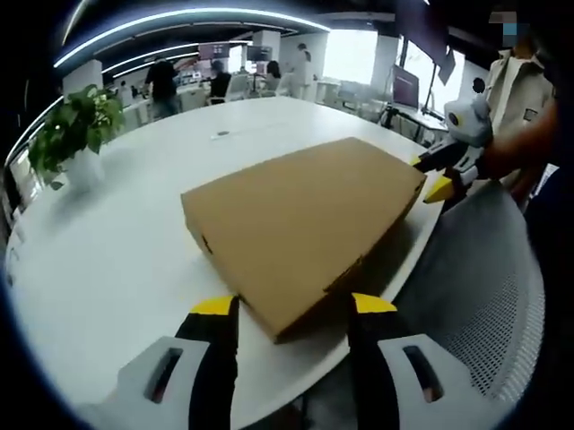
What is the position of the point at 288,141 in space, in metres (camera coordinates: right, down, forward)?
(-0.016, -0.201, 0.504)

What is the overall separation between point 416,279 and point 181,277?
1.037ft

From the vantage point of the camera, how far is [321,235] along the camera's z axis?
14.7cm

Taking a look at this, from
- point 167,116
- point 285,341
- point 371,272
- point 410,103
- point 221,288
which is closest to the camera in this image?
point 285,341

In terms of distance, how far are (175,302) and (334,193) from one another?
21.7 cm

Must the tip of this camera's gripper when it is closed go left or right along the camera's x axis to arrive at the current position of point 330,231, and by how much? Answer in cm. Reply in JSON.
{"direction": "right", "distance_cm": 3.2}

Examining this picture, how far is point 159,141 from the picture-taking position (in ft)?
1.677

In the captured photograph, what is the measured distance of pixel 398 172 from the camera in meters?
0.235

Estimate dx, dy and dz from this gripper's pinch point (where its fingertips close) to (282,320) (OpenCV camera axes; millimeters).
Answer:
(-5, 13, -24)

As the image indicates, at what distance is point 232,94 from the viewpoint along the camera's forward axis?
222.7cm

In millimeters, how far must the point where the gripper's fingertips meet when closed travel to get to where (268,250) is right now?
30

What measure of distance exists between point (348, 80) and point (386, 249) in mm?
5465

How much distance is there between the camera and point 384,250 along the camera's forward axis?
9.85 inches

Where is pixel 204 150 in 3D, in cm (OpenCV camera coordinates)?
(-24.0, -16.7, 44.4)

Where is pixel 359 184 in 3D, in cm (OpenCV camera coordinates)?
(7.2, -3.2, 20.1)

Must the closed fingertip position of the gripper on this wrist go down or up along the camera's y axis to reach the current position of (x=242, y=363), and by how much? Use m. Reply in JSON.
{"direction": "down", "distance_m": 0.094}

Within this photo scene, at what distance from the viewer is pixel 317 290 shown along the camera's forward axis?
11.5 cm

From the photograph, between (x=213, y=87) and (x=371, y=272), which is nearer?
(x=371, y=272)

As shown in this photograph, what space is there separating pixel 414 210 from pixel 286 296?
1.086ft

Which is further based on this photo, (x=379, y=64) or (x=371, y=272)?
(x=379, y=64)

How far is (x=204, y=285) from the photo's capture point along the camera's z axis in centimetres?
19.3

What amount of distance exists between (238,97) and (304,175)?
9.493 ft

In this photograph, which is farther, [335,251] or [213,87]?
[213,87]

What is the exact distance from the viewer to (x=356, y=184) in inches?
7.89

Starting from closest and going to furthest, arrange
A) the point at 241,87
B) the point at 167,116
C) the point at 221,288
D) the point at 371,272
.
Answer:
1. the point at 221,288
2. the point at 371,272
3. the point at 167,116
4. the point at 241,87

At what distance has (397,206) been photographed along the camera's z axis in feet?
0.593

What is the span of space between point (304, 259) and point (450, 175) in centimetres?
24.2
